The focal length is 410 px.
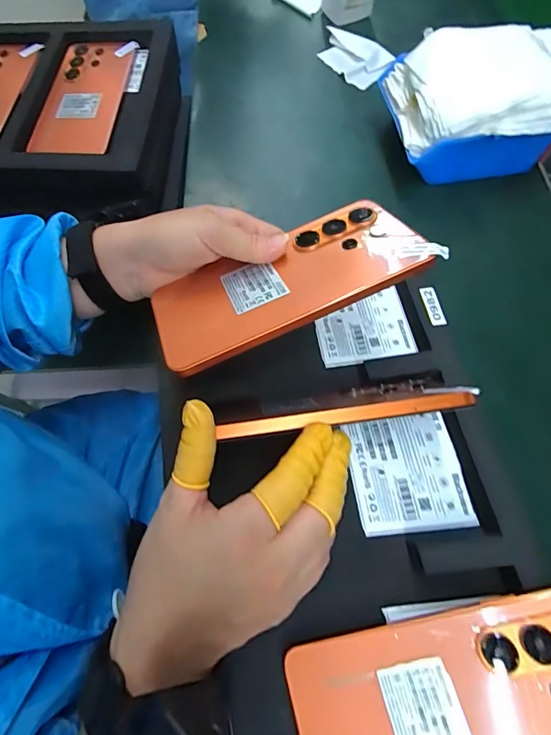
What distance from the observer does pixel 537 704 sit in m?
0.266

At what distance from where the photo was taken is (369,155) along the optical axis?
423mm

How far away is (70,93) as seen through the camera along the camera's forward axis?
0.342 m

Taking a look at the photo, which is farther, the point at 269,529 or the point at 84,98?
the point at 84,98

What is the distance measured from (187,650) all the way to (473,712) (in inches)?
5.97

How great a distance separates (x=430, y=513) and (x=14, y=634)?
24.5 cm

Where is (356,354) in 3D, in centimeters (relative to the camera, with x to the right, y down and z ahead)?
(6.0, -1.7, 34.1)

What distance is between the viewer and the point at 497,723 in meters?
0.266

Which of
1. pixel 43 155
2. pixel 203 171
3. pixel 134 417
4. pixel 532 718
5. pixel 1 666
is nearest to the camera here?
pixel 1 666

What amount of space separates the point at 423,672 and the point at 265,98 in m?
0.514

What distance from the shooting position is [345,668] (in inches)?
10.99

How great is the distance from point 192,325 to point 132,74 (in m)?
0.319

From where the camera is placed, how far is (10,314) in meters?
0.266

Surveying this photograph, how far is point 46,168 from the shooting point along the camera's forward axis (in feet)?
0.987

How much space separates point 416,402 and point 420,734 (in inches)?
6.45

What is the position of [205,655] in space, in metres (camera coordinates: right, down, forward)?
(-0.037, 0.130, 0.227)

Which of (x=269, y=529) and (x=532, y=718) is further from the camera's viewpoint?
(x=532, y=718)

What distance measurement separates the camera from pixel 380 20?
0.532 meters

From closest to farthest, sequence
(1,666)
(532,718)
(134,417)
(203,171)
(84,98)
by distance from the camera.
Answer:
1. (1,666)
2. (532,718)
3. (84,98)
4. (203,171)
5. (134,417)

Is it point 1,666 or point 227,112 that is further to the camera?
point 227,112

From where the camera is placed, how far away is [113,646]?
0.745 ft

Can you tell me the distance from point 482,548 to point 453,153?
0.296m

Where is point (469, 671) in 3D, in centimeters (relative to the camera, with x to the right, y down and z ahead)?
(9.6, 14.9, 27.1)
